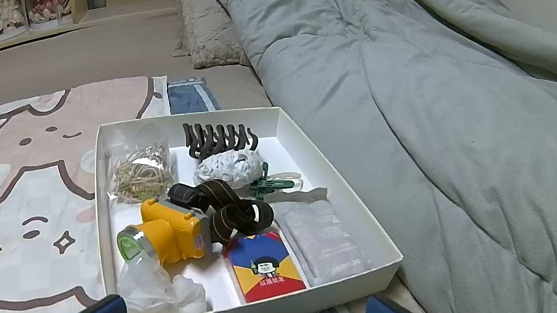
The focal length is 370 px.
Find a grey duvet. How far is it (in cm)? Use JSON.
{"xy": [490, 141], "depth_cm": 29.5}
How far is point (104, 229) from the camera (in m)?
0.353
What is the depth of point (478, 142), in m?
0.303
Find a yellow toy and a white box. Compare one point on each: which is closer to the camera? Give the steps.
Yellow toy: pixel (173, 234), depth ≈ 33.7 cm
White box: pixel (284, 145), depth ≈ 54.0 cm
Compare the depths: 33.7 < 54.0
Closer: yellow toy
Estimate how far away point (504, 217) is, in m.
0.261
